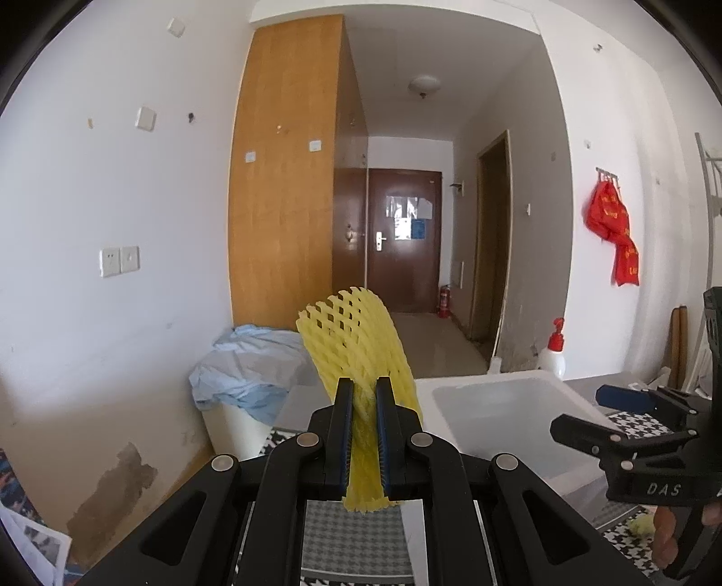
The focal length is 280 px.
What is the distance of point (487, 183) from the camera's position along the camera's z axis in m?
2.387

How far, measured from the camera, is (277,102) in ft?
3.718

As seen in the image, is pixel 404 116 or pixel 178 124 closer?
pixel 178 124

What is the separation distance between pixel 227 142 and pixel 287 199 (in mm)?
502

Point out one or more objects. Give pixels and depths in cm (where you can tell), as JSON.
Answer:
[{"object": "table", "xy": [361, 541], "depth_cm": 22.6}, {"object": "white foam box", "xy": [496, 406], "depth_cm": 26.9}, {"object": "yellow foam fruit net", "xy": [356, 347]}]

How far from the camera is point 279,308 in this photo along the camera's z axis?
4.746 ft

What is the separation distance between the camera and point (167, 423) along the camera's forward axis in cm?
87.3

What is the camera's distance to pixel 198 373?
1034 millimetres

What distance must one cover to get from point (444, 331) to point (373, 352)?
10.409 feet

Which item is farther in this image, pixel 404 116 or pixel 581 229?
pixel 404 116

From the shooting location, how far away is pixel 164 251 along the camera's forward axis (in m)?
0.871

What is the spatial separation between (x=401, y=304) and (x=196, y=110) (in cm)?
347.6

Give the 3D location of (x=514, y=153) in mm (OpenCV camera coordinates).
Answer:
(1164, -1231, 1646)

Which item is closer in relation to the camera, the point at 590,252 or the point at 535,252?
the point at 590,252

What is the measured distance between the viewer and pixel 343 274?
1784 mm

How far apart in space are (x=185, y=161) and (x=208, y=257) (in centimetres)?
49.2

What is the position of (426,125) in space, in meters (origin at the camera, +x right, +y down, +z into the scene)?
(0.797, -2.363, 2.832)

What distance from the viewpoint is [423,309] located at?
3.955 metres
